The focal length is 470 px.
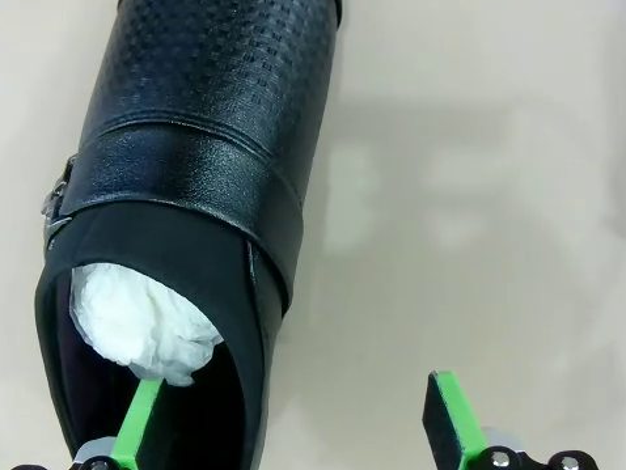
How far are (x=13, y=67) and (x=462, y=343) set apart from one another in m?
0.246

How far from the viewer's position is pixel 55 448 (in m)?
0.226

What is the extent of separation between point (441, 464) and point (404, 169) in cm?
11.6

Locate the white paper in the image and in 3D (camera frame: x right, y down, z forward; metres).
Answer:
[140, 326], at (-0.050, 0.027, 0.132)

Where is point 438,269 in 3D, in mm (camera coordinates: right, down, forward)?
(52, 14, 195)

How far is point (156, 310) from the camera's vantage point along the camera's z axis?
0.429 feet

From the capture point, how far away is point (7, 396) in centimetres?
22.1

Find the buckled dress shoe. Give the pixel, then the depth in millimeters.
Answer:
[201, 149], 115 millimeters

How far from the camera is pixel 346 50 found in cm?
18.0

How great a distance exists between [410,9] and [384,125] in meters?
0.050

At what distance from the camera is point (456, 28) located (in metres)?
0.176

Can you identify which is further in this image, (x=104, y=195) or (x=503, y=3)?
(x=503, y=3)

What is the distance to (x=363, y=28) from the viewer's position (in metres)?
0.178

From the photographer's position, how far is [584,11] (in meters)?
0.170

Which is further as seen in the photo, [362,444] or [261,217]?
[362,444]

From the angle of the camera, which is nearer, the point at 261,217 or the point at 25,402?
the point at 261,217

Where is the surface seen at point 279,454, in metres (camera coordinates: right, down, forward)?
(-0.016, 0.108, 0.217)

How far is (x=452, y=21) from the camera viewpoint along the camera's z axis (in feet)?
0.576

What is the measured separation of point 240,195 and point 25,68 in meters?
0.154
